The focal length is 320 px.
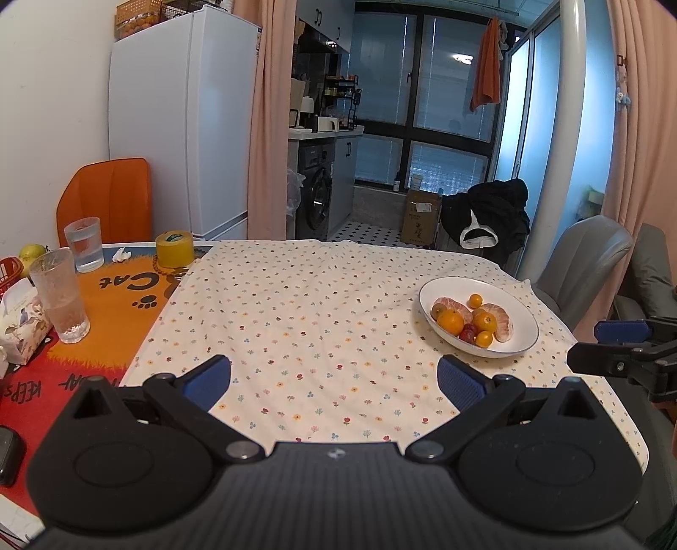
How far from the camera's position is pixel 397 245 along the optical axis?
2.646m

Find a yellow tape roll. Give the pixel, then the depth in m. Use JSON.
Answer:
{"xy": [174, 248], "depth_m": 0.551}

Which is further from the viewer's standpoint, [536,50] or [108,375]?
[536,50]

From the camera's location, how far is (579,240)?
1065 millimetres

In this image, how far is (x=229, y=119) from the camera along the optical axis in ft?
3.378

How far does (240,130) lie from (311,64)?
1.947m

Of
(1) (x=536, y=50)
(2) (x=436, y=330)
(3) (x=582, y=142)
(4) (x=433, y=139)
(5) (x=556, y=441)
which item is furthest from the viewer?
(4) (x=433, y=139)

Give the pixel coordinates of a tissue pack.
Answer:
(19, 328)

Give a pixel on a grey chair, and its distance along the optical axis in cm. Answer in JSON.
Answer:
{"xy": [588, 258], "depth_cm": 96.9}

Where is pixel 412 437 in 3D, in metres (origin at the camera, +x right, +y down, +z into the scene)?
(0.082, 0.163, 0.298)

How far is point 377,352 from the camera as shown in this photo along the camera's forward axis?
417mm

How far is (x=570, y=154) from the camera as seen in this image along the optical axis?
3.371 feet

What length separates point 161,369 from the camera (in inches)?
13.27

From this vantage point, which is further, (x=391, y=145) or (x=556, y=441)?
(x=391, y=145)

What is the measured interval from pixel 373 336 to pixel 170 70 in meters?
1.083

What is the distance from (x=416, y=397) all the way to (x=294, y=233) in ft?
5.362

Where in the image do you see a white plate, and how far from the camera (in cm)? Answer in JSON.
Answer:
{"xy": [521, 309], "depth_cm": 47.7}

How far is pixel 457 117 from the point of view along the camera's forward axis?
2446 mm

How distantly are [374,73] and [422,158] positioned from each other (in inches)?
38.29

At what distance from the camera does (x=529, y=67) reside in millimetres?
1400

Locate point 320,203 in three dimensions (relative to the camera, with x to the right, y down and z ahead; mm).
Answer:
(-103, -551, 2148)
